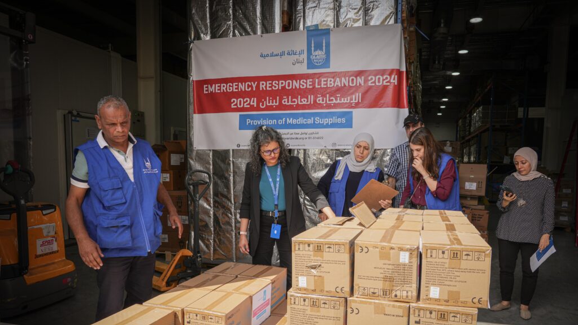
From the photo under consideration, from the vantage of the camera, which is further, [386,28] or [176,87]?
[176,87]

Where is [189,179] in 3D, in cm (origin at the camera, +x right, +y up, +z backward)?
(-114, -19, -398)

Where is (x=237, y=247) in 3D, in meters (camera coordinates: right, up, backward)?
(-0.59, -0.97, -3.97)

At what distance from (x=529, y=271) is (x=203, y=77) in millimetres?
3687

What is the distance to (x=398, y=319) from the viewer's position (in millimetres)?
1243

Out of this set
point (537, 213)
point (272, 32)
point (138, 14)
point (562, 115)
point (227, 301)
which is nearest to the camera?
point (227, 301)

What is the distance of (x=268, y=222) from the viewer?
2490 mm

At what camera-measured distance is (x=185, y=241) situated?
15.0 feet

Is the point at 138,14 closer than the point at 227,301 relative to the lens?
No

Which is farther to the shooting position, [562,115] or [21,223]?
[562,115]

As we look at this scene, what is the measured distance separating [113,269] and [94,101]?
16.1 ft

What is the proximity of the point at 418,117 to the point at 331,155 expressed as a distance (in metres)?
0.95

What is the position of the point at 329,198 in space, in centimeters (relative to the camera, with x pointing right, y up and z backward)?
(34, -30, -293)

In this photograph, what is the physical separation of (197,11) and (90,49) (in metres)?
2.94

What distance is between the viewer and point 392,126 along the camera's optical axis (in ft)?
11.0

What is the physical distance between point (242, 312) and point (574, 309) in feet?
11.2

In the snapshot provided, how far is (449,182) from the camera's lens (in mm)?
2446

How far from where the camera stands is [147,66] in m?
5.58

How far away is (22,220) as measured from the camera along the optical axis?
2.94 meters

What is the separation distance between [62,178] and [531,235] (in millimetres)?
6072

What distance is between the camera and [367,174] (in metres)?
2.83

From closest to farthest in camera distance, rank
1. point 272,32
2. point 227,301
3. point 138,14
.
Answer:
point 227,301 < point 272,32 < point 138,14

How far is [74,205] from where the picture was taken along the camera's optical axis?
6.12 feet
